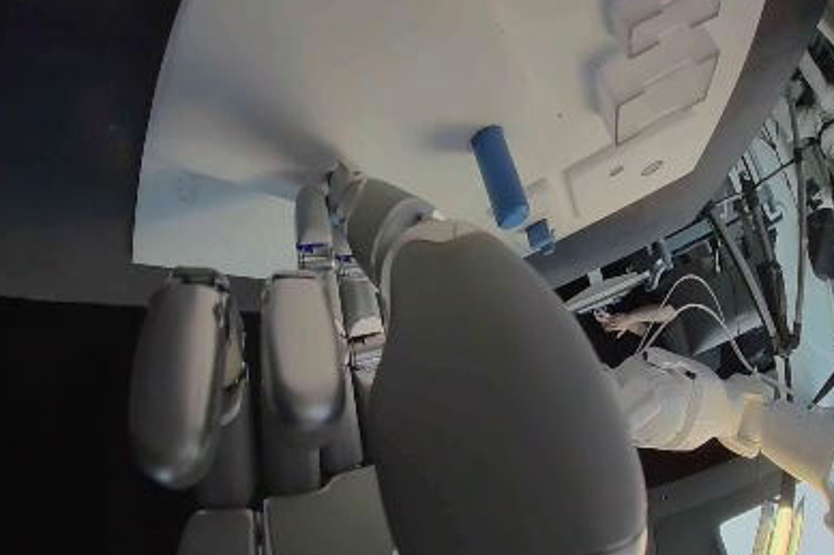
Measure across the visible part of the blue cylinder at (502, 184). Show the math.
True size ~ 4.2 cm
Endpoints: (484, 128), (516, 226)
Size in pixels = sqrt((516 - 484)**2 + (226 - 128)**2) = 103 px
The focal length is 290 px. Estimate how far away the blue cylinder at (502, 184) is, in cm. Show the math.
Distance = focal length * true size / size in pixels = 290 * 4.2 / 103 = 11.8 cm
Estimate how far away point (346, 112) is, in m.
0.109
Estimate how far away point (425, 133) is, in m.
0.132
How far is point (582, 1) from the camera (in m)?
0.078
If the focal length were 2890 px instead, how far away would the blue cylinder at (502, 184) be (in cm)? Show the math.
Distance = focal length * true size / size in pixels = 2890 * 4.2 / 103 = 117.8 cm
